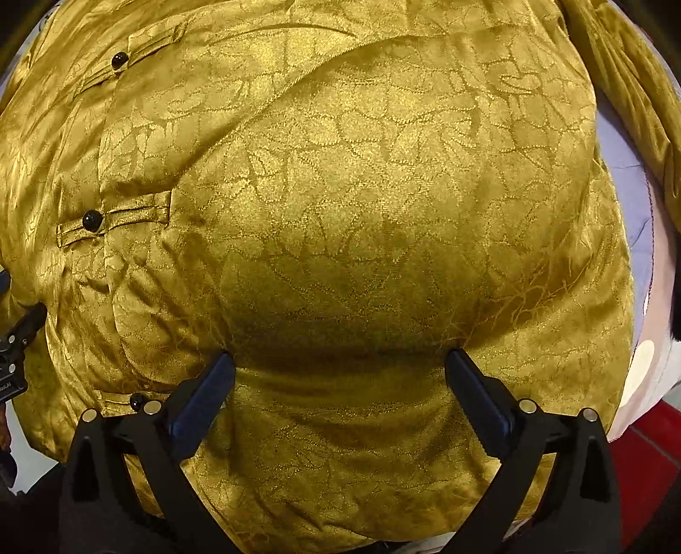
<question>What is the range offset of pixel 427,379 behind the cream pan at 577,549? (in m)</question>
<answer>I'd need a view that shows the cream pan, and this one doesn't.</answer>
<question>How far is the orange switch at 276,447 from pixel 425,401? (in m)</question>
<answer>No orange switch in view, so I can't say.</answer>
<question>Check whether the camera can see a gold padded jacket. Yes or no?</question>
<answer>yes</answer>
